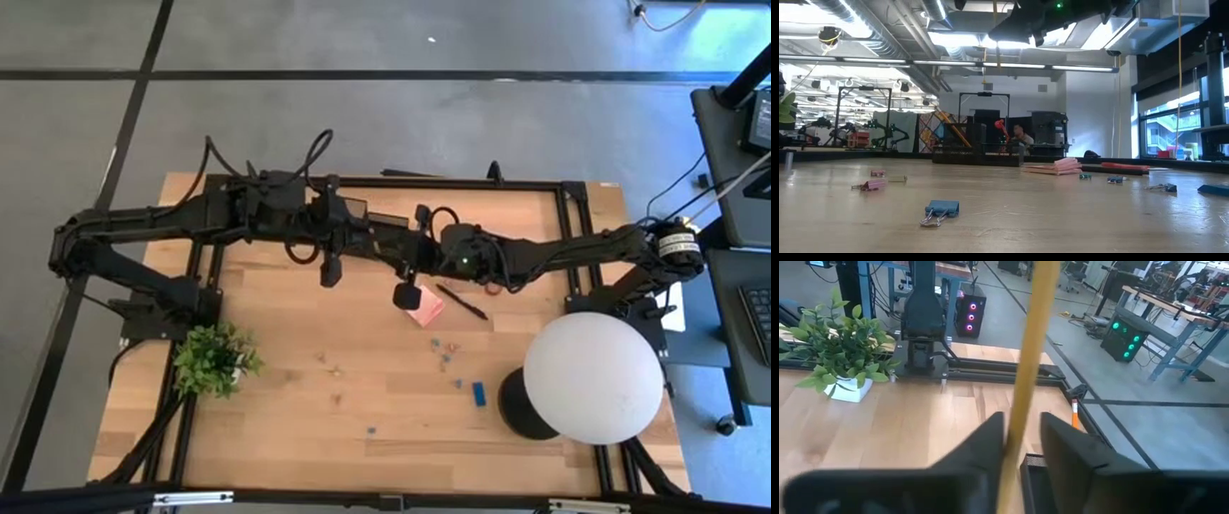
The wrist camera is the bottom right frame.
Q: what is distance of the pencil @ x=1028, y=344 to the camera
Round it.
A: 7 centimeters
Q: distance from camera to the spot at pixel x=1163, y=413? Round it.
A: 246 centimeters
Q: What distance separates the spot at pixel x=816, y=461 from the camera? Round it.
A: 32 centimeters
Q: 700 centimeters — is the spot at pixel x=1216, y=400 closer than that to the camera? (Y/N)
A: Y
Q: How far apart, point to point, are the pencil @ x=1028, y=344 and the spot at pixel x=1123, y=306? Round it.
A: 410 centimeters
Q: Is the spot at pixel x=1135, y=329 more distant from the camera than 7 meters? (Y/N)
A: N
